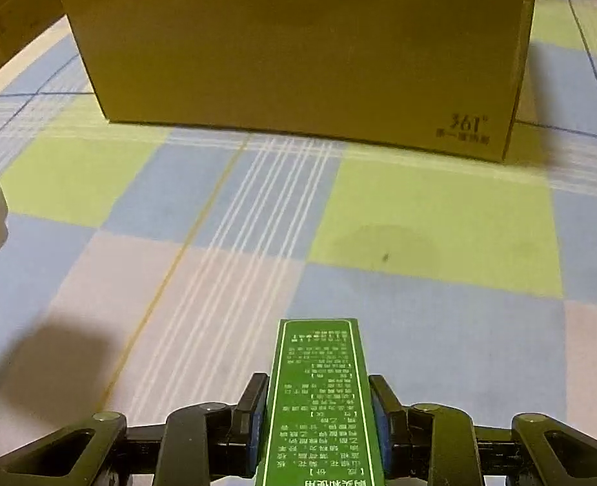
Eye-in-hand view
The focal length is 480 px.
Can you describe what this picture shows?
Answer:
A black gripper holds a narrow green box with printed text above a checked cloth, with a larger yellowish-brown box standing at the back.
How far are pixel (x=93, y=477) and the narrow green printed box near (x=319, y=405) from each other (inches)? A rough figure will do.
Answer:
2
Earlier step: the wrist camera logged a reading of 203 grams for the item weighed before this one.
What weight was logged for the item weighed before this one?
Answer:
203 grams
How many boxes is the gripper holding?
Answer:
One
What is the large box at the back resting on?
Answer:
A checked cloth
